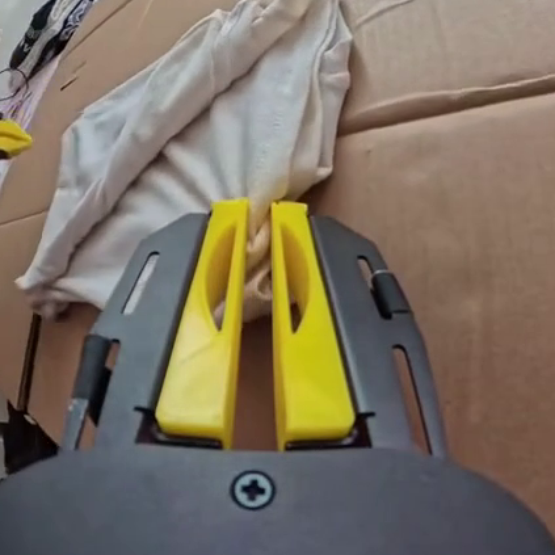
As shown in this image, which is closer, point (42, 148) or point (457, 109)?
point (457, 109)

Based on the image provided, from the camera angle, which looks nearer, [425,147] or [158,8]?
[425,147]

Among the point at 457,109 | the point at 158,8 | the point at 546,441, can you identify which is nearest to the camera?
the point at 546,441

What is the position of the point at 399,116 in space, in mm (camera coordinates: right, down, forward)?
(85, -107, 230)

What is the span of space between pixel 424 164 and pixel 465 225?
0.157ft

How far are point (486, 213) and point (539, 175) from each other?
3.8 cm

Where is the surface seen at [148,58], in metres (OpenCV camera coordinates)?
(-0.205, -0.343, 0.499)

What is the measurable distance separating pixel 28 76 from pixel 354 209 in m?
1.67

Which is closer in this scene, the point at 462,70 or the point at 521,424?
the point at 521,424

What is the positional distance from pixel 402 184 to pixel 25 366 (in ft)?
1.77

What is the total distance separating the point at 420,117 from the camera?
221mm

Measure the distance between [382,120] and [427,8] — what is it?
11.1 cm

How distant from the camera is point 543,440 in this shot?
0.488 ft

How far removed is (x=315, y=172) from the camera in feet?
0.77

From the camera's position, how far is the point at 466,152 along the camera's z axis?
0.20 metres

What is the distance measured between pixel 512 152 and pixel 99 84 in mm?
719

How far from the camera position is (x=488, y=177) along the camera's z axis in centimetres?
18.9

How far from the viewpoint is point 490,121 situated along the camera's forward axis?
19.3 centimetres

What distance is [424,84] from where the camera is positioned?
22.2 cm

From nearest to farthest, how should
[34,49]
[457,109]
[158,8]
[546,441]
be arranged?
[546,441] < [457,109] < [158,8] < [34,49]

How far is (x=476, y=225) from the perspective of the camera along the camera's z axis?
0.19 meters

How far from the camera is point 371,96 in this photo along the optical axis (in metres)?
0.25

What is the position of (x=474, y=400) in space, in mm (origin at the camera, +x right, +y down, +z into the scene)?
(100, 66, 173)
